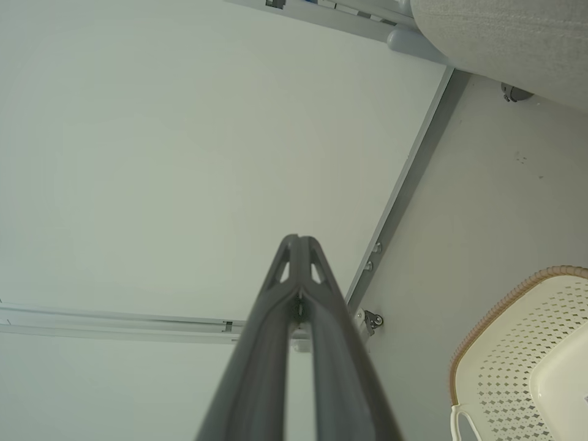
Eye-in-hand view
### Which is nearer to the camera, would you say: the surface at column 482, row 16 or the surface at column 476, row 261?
surface at column 482, row 16

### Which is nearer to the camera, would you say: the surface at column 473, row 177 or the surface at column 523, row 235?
surface at column 523, row 235

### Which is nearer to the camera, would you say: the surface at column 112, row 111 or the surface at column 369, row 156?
surface at column 112, row 111

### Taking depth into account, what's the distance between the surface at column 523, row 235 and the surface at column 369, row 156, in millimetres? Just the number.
382

